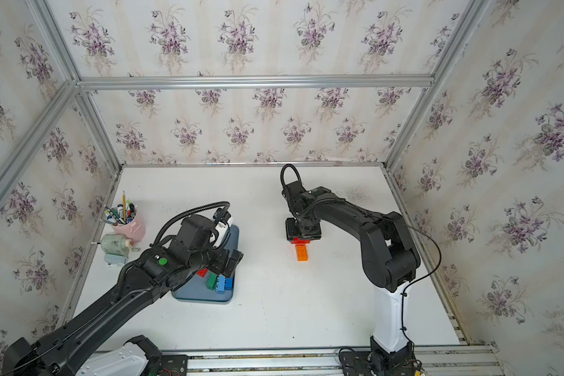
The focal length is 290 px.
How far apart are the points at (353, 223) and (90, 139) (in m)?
0.992
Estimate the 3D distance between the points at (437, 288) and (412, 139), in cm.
56.6
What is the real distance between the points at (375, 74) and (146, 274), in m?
0.955
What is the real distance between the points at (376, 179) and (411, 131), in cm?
22.6
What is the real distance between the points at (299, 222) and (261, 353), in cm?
37.2
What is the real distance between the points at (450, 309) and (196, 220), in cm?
85.0
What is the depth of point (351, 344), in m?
0.798
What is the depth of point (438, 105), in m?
0.991
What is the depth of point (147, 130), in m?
1.143
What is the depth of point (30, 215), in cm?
78.4
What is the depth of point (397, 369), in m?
0.688
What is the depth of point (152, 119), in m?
1.114
